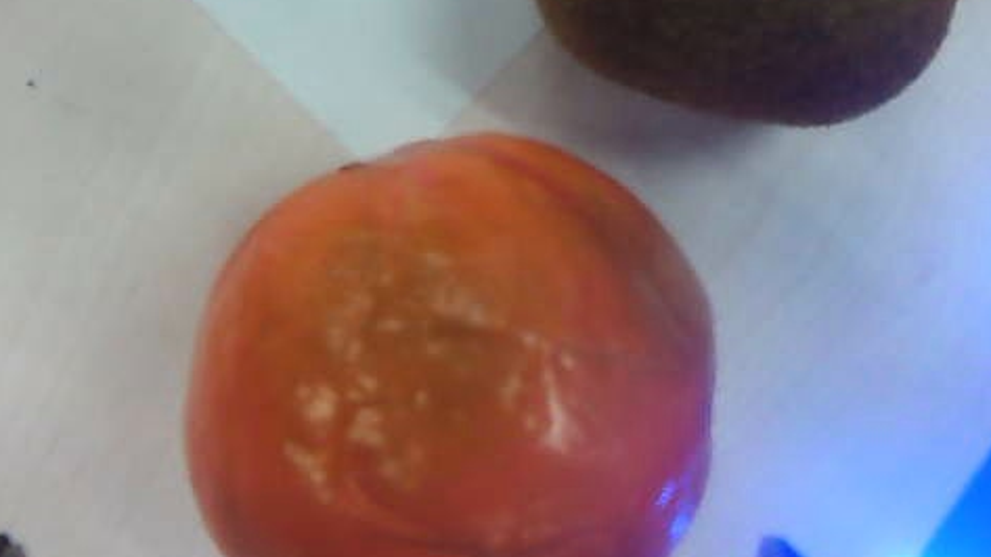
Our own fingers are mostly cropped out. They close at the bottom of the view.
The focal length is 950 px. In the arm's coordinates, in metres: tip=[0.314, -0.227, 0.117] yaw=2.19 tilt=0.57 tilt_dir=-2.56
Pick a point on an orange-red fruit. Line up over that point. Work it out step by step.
Orange-red fruit: pixel (453, 377)
Spot straight below the gripper: (396, 499)
Offset right in the image ≈ 0.006 m
Offset up in the image ≈ 0.014 m
Image right, in the arm's axes = (cos(yaw), sin(yaw)) = (cos(2.19), sin(2.19)) = (-0.580, 0.814)
Image up, in the arm's axes = (-sin(yaw), cos(yaw)) = (-0.814, -0.580)
Move = offset right · image right + offset up · image up = 0.006 · (-0.580, 0.814) + 0.014 · (-0.814, -0.580) = (-0.015, -0.003) m
Goal = tip + move = (0.314, -0.227) + (-0.015, -0.003) = (0.299, -0.230) m
Length of the move = √((-0.015)² + (-0.003)²) = 0.015 m
Lined up before the move (within 0.02 m)? 0.015 < 0.02, so yes
